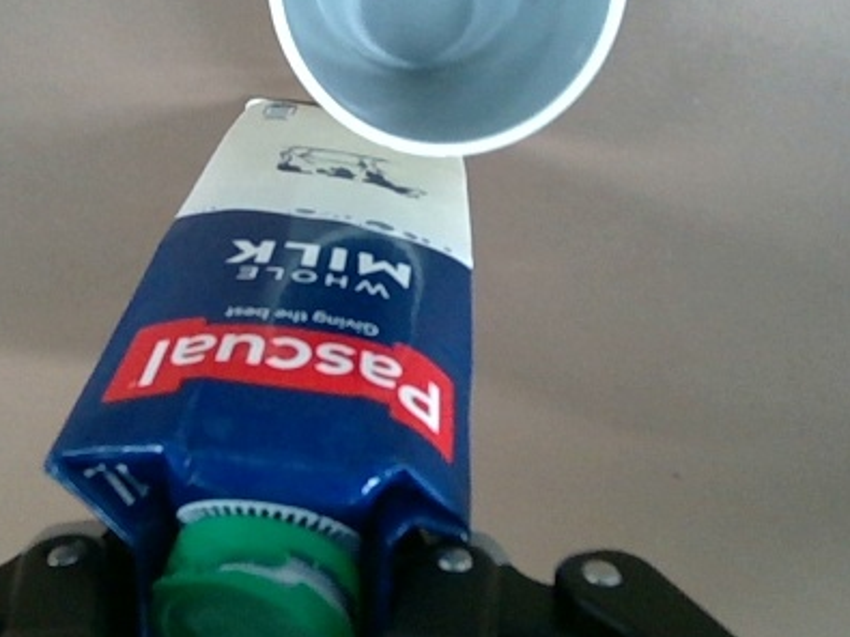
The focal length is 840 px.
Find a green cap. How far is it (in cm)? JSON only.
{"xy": [255, 595], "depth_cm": 10.9}
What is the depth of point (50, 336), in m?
0.33
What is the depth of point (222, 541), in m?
0.12
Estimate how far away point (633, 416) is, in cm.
33.2
